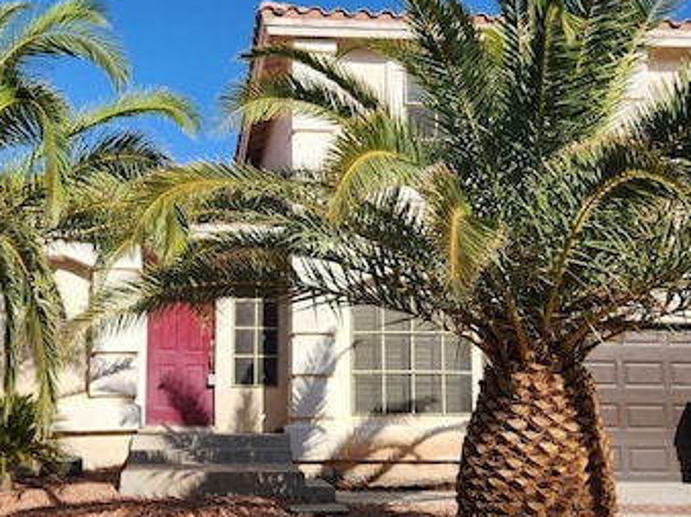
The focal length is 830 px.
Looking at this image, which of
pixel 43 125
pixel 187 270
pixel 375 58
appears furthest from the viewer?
pixel 375 58

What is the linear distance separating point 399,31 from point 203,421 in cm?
592

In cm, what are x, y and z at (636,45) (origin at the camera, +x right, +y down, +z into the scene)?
(215, -158, 649)

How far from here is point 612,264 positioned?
611cm

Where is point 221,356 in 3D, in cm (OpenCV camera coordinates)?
(-170, 135, 1121)

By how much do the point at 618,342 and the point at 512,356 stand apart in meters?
5.61

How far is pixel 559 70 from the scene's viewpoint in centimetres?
602

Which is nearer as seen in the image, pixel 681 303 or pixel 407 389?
pixel 681 303

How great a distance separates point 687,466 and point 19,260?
30.2 ft

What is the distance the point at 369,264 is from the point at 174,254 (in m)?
1.59

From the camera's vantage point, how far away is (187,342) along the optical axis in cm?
1140

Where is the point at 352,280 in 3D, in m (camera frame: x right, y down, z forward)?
(0.05, 0.20, 7.18)

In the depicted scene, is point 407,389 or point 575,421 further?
point 407,389

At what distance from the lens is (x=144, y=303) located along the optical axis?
7.02 metres

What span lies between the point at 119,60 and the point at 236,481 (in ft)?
15.0

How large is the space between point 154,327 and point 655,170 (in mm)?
7735

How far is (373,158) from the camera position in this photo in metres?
5.32

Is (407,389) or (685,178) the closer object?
(685,178)

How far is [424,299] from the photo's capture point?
675 cm

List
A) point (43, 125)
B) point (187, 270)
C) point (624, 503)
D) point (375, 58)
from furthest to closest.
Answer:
point (375, 58), point (624, 503), point (187, 270), point (43, 125)

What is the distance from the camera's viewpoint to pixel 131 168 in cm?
746

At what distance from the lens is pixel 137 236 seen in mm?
5440

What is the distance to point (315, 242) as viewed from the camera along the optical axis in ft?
22.2
